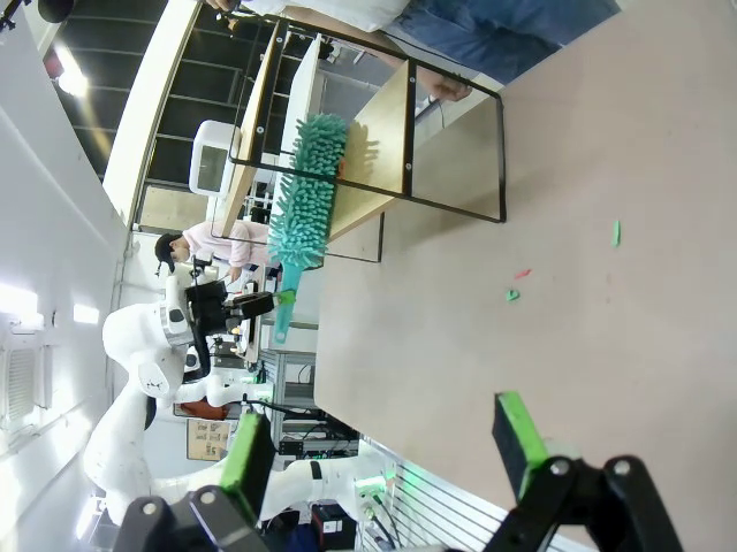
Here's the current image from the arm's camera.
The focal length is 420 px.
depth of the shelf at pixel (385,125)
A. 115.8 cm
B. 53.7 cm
B
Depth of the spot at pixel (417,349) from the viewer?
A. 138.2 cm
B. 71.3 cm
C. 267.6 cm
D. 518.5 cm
B
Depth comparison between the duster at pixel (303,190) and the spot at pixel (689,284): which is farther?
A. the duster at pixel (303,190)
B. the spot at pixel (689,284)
A
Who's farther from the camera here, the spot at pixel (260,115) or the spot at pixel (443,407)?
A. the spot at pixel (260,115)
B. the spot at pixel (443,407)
B
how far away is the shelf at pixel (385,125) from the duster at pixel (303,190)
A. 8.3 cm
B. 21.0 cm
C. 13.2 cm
B
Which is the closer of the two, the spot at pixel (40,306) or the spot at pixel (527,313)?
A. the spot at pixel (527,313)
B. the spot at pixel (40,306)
A
